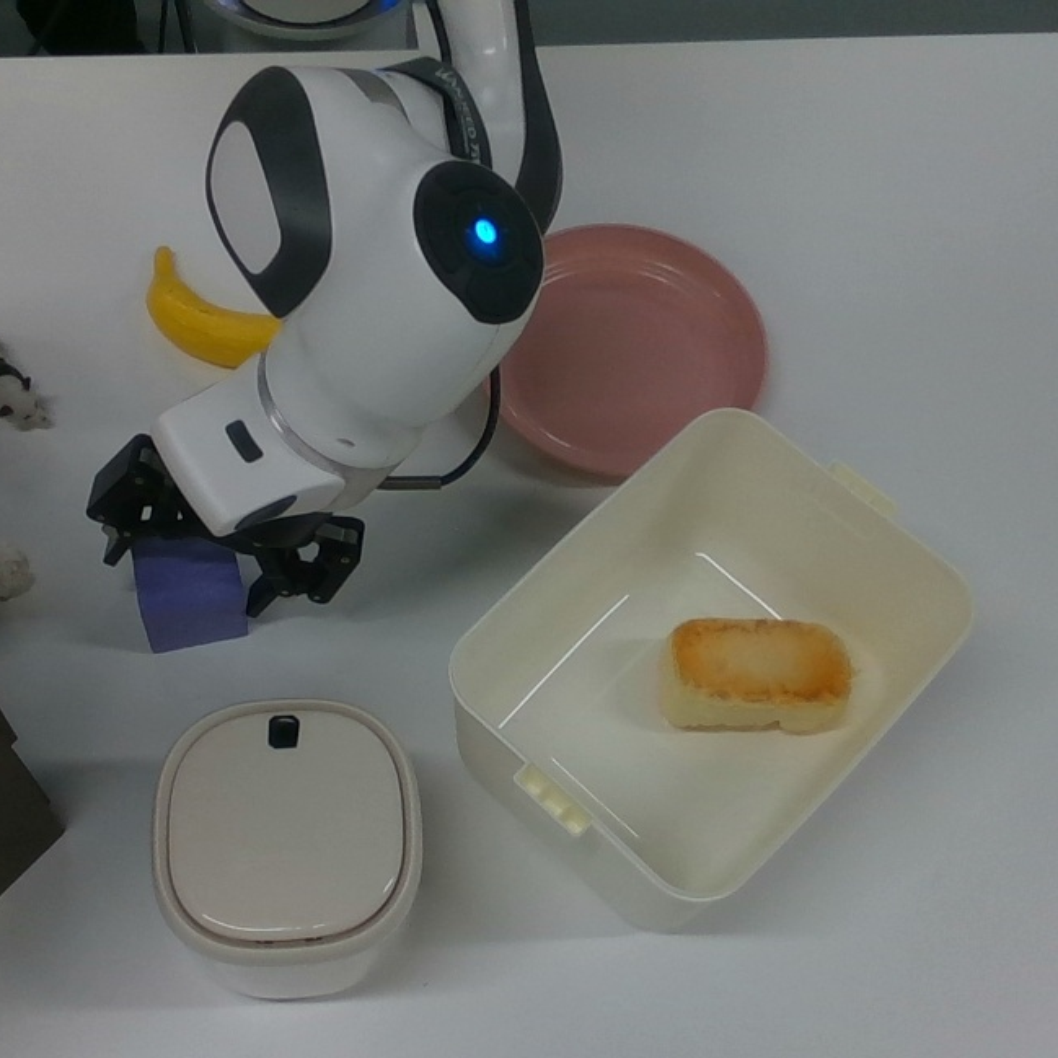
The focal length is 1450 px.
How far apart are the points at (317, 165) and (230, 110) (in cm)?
6.2
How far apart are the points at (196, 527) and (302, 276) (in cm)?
19.7
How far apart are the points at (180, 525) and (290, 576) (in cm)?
7.8
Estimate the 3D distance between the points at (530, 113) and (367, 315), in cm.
16.5
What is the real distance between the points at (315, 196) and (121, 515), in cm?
25.7
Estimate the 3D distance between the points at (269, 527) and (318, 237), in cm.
17.5
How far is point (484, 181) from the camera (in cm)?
61.6
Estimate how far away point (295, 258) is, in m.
0.637
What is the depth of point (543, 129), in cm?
70.6
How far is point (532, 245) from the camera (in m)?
0.624
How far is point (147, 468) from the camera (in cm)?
77.1
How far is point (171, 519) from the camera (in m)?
0.802
